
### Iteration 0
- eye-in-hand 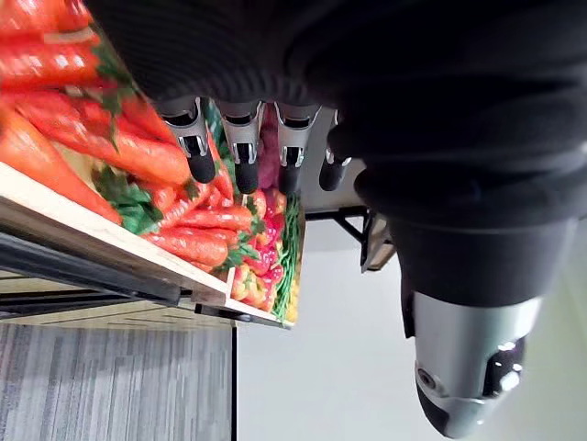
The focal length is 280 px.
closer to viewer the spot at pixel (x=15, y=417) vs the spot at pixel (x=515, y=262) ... the spot at pixel (x=515, y=262)
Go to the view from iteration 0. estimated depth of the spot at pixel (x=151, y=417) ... 114.4 cm

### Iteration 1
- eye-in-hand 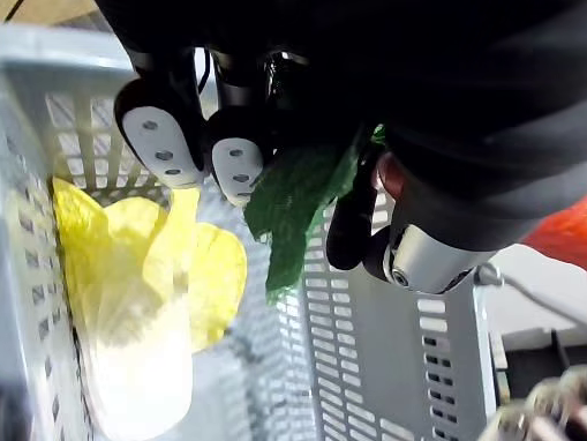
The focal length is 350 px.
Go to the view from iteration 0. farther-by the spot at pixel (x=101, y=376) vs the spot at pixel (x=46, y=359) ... 17.3 cm
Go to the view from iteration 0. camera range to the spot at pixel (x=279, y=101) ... 8.7 cm
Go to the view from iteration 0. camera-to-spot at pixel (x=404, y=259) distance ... 8.2 cm
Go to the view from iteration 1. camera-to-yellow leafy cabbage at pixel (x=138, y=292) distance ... 26.0 cm
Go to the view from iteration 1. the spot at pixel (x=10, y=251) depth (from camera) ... 13.8 cm
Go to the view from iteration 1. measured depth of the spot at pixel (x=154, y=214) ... 26.4 cm
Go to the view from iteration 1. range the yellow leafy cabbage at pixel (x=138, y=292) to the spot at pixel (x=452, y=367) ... 23.5 cm
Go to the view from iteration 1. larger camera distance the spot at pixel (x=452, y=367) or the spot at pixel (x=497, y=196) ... the spot at pixel (x=452, y=367)
